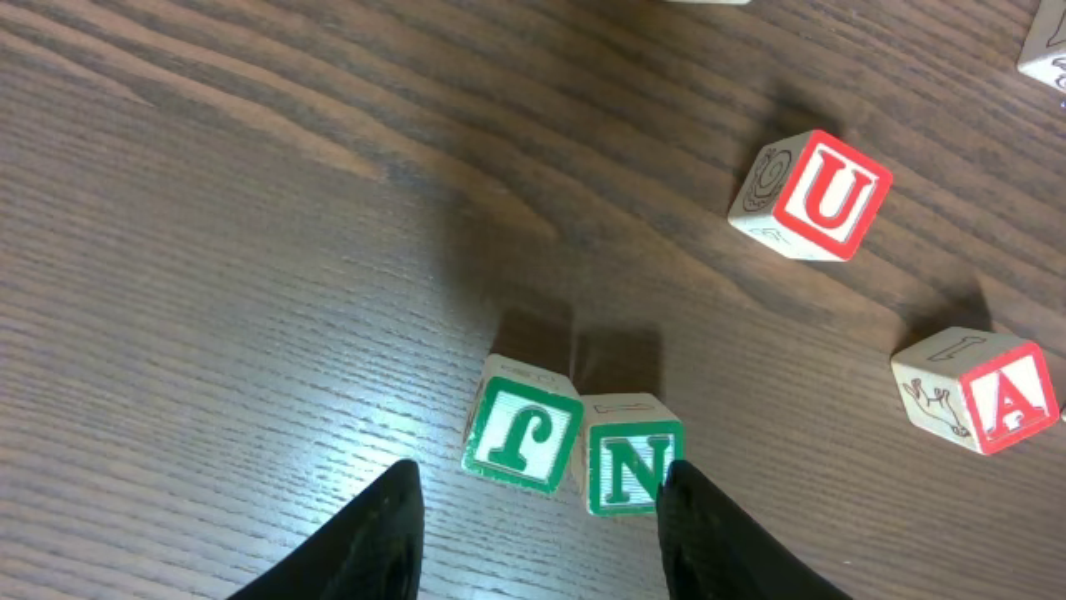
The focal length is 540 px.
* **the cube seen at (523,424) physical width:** 3.1 cm
